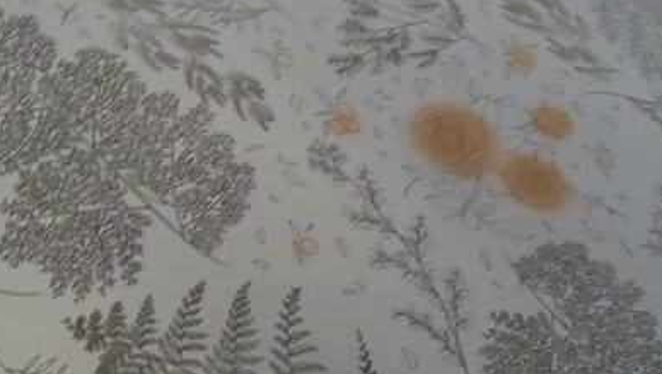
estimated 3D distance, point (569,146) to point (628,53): 7.9 cm
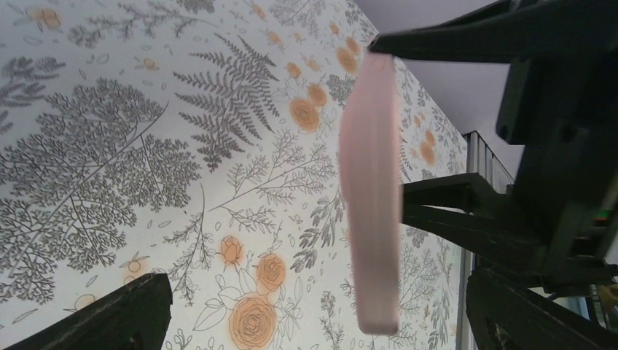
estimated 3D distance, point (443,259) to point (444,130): 25.8 cm
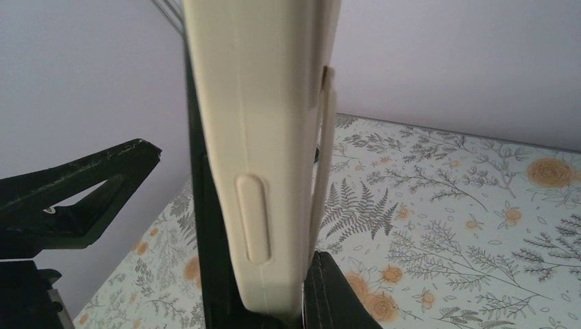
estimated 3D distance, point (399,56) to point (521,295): 29.1 cm
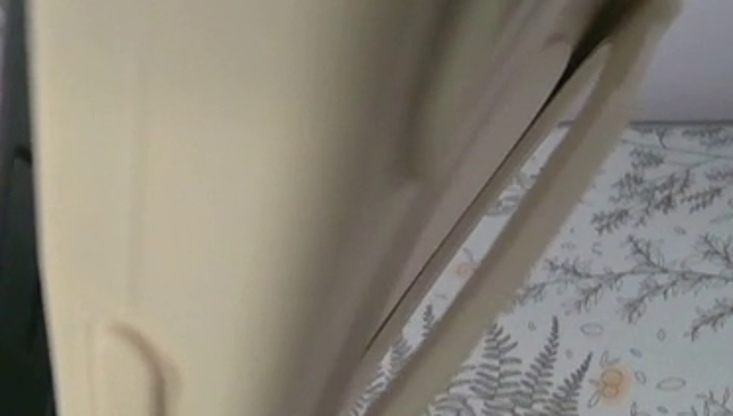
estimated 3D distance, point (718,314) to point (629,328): 3.6 cm
